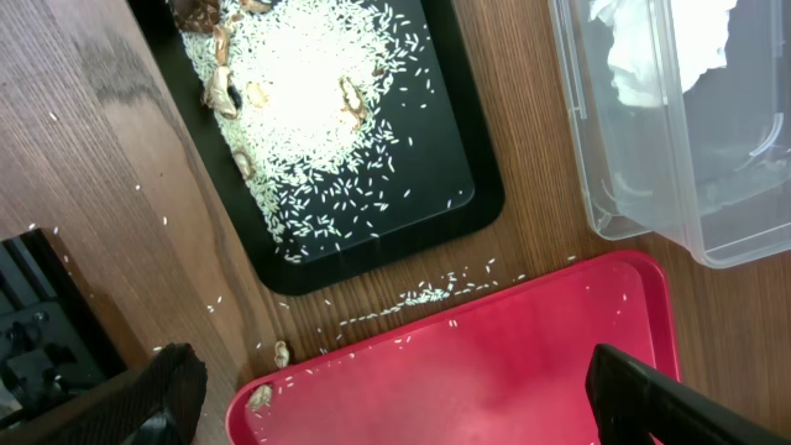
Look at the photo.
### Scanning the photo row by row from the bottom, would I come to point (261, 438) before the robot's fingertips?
Yep

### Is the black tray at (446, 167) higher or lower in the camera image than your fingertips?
Higher

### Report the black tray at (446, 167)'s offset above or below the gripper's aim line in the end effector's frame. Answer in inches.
1.1 inches down

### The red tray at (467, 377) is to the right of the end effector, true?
Yep

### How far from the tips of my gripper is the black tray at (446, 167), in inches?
9.5 inches

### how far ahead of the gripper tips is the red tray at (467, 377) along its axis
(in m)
0.201 metres

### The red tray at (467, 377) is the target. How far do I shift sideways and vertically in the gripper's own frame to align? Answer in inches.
2.6 inches right / 8.7 inches down

